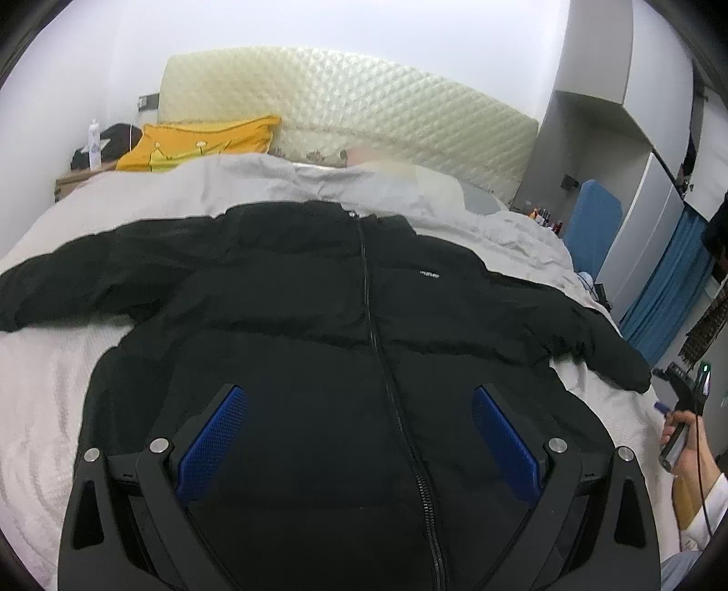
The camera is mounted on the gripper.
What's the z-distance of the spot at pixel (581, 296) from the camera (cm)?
Maybe 59.4cm.
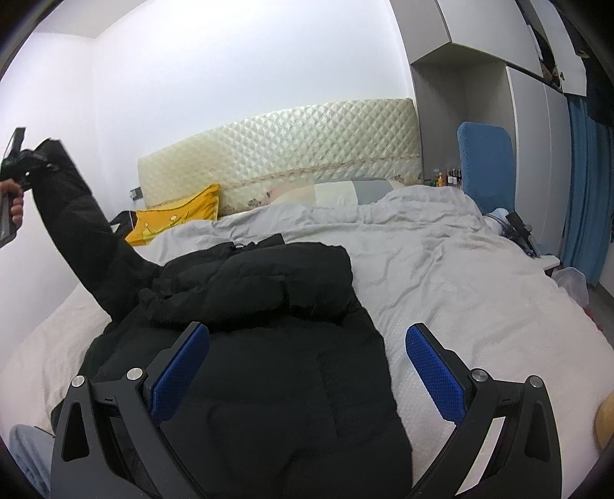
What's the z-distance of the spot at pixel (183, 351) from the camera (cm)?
Maybe 8.3cm.
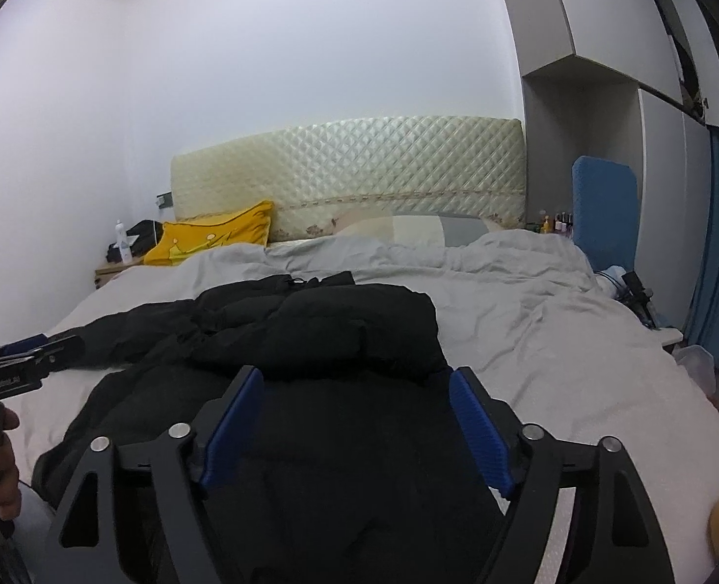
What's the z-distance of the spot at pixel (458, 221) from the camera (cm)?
Maybe 101.3cm.
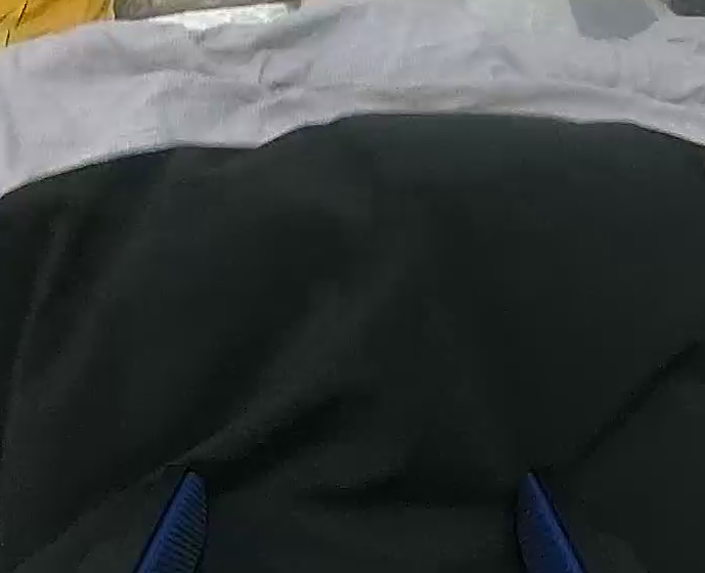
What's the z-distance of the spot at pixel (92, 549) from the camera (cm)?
Maybe 8.8cm.
